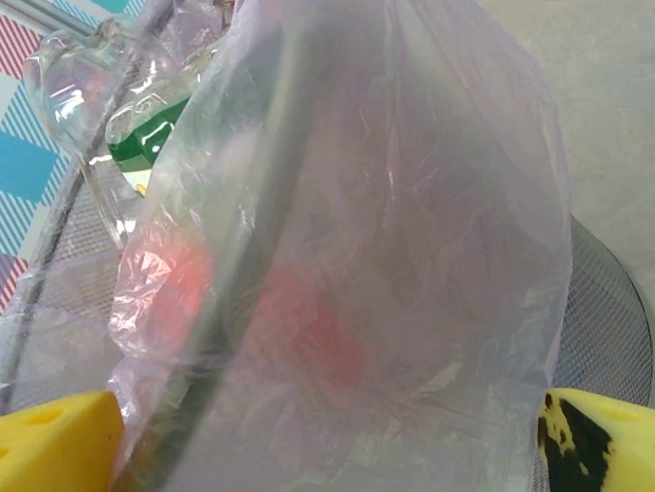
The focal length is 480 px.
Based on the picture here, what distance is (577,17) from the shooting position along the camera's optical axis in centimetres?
38.8

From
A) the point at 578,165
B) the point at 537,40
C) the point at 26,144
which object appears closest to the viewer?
the point at 578,165

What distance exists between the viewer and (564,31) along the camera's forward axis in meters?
0.393

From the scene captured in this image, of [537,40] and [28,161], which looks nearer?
[537,40]

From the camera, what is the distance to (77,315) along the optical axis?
9.88 inches

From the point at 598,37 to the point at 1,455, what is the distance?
1.439 feet

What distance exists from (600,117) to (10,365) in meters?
0.397

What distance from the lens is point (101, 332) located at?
0.829 ft

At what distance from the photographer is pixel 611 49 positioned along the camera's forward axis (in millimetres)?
356

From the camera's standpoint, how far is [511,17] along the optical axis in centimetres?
44.5

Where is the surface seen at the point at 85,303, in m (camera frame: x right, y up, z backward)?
(-0.130, -0.031, -0.256)

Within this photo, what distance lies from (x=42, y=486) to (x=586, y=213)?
13.60 inches

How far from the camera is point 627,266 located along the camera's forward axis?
29.9cm

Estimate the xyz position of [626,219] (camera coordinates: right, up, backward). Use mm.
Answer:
(193, 17, -309)

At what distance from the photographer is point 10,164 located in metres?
0.711

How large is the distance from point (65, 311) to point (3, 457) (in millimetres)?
202

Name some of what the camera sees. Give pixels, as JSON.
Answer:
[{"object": "green-labelled bottle", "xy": [151, 137]}]

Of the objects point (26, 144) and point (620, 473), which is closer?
point (620, 473)
